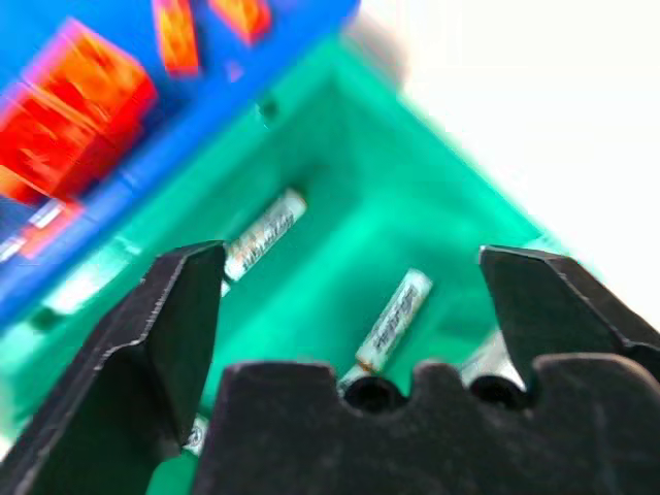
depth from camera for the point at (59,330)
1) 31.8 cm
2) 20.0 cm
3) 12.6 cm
3
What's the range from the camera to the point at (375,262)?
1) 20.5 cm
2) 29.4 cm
1
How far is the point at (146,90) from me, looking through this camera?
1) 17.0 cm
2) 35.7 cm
1
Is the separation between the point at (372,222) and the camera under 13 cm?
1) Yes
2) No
2
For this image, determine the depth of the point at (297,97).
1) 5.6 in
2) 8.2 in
1
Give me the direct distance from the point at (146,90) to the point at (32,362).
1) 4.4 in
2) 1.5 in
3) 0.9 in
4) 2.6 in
1
